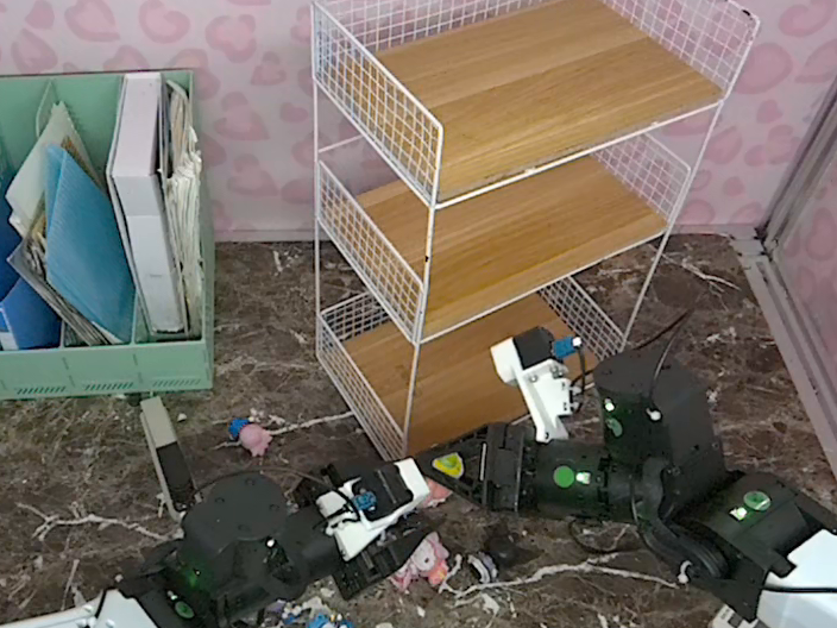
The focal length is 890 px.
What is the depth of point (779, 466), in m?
1.002
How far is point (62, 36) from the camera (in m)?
1.042
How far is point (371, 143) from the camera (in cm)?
74.3
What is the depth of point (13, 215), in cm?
92.6
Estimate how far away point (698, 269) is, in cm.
120.2
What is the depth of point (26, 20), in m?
1.026
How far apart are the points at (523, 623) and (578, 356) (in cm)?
34.1
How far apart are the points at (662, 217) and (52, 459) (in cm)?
71.1
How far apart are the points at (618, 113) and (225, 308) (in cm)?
57.5
